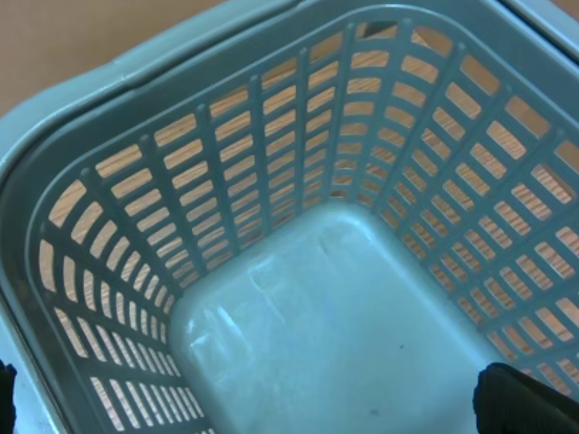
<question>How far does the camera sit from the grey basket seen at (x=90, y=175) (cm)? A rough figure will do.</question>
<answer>The grey basket seen at (x=90, y=175) sits about 23 cm away.</answer>
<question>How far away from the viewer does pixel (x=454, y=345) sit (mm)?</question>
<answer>Looks like 418 mm.</answer>
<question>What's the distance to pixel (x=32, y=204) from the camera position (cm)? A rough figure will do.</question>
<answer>Around 20 cm.</answer>
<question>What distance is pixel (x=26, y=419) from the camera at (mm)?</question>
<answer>Maybe 147 mm.</answer>
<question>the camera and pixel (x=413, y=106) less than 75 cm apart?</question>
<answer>yes</answer>
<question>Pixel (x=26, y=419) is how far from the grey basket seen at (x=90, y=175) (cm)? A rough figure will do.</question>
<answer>Roughly 12 cm.</answer>
